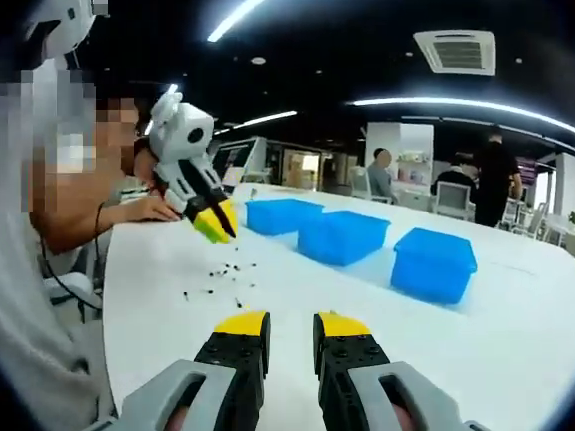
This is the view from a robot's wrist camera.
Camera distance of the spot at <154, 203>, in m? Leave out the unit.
0.467
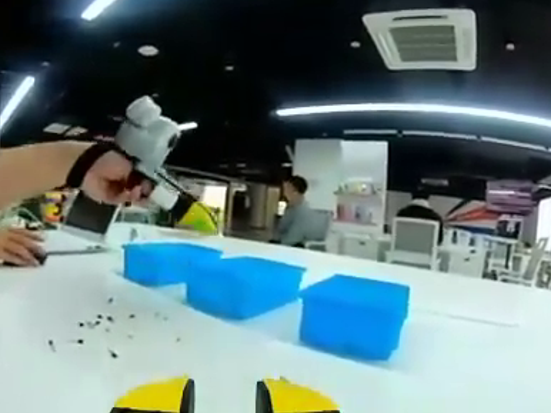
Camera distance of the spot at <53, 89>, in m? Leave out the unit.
3.365
